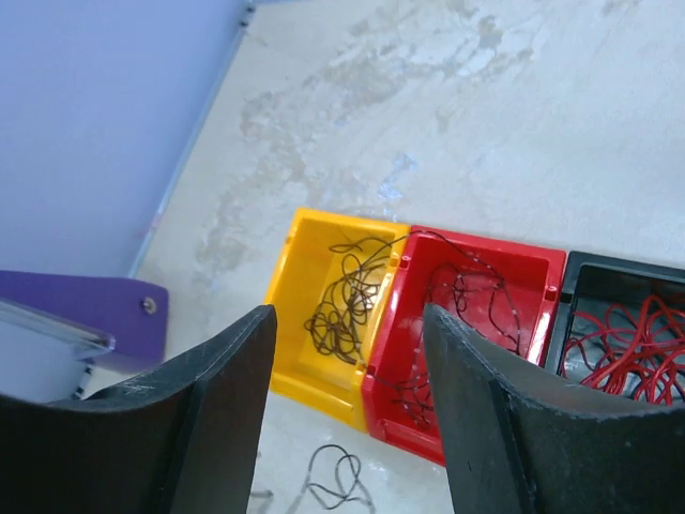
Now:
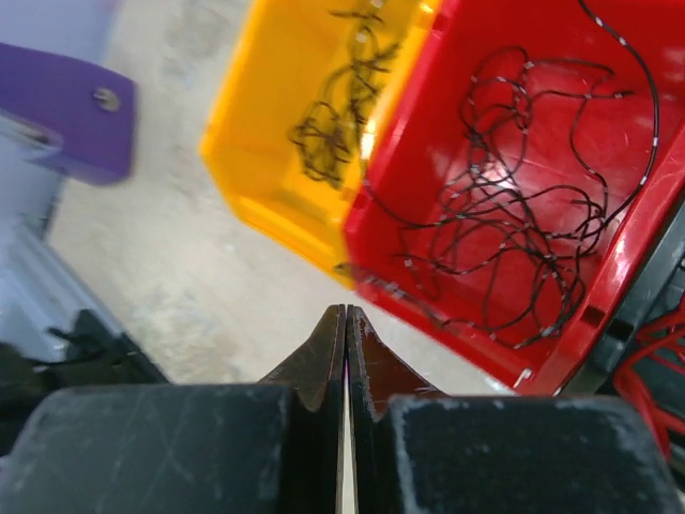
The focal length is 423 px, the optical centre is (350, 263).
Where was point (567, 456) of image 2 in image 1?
on the gripper
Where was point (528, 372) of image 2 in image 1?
hidden
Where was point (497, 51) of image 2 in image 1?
[437, 270]
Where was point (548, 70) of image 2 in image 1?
[468, 276]
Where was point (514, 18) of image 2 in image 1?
[444, 256]
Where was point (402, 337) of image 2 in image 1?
[406, 466]
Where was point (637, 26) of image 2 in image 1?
[506, 263]
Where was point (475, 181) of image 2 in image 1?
hidden
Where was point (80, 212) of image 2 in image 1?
hidden
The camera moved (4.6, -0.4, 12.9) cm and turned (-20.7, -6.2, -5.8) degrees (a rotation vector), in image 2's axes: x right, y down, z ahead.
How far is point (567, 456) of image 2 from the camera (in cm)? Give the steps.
Same point in image 1: it moves with the camera, so can't triangulate
Depth ≈ 3.0 cm
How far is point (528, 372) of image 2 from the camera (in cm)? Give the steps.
Same point in image 1: hidden, so can't triangulate
Depth ≈ 19.7 cm
